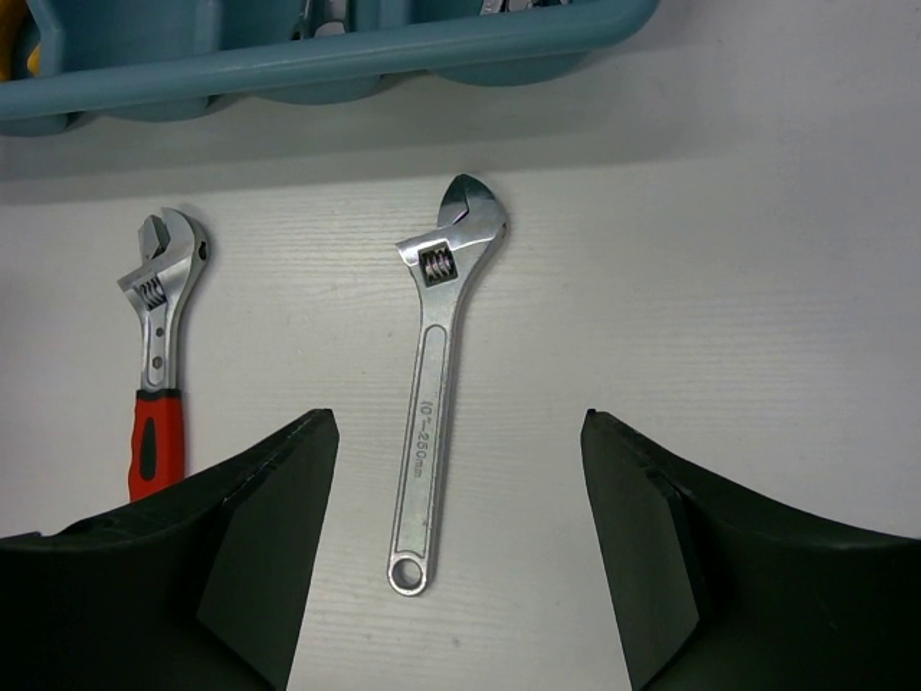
Q: What is the remaining forward travel for the fingers to reach the silver wrench seen at (436,360)? Answer in centimeters.
A: 12.7 cm in the pointing direction.
Q: How much do the fingers need to go left or right to get in line with the silver wrench seen at (436,360)? Answer in centimeters.
A: My estimate is 1.2 cm left.
